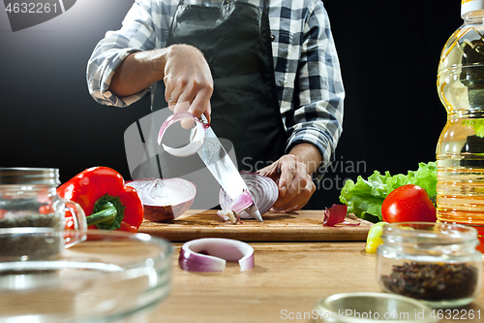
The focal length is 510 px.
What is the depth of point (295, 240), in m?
0.642
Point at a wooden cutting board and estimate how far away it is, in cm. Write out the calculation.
Location: (258, 229)
Opposite edges: (140, 227), (369, 229)
Size in the image = √((369 − 140)² + (229 − 227)²) = 229 px
Real size ≈ 29.5 cm
Distance from the camera = focal length × real size / size in the image = 510 × 29.5 / 229 = 65.7 cm
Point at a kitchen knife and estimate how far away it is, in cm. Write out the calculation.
Location: (225, 169)
Opposite edges: (201, 115), (260, 221)
Size in the image = √((260 − 201)² + (221 − 115)²) = 121 px
Real size ≈ 19.2 cm
Distance from the camera = focal length × real size / size in the image = 510 × 19.2 / 121 = 80.9 cm
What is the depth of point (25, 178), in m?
0.459
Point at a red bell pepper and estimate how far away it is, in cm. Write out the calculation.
Location: (105, 200)
Opposite edges: (69, 180), (141, 220)
Size in the image = √((141 − 69)² + (220 − 180)²) = 82 px
Real size ≈ 10.3 cm
Distance from the camera = focal length × real size / size in the image = 510 × 10.3 / 82 = 64.1 cm
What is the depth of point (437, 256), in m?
0.408
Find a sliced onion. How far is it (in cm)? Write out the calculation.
Location: (215, 254)
Opposite edges: (178, 257), (253, 253)
Size in the image = √((253 − 178)² + (257 − 253)²) = 75 px
Real size ≈ 7.5 cm
Distance from the camera = focal length × real size / size in the image = 510 × 7.5 / 75 = 51.0 cm
